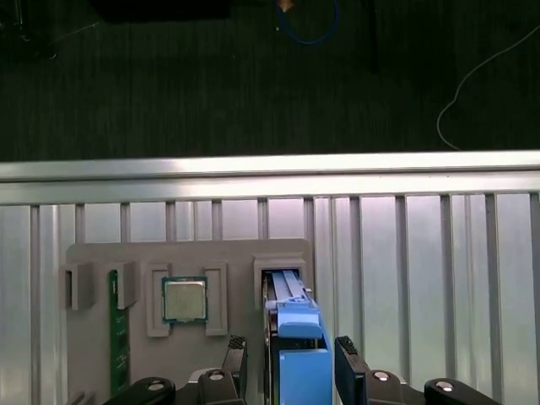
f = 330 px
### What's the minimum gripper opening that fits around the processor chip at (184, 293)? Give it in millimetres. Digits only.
34

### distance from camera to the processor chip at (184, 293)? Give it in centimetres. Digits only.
26.4

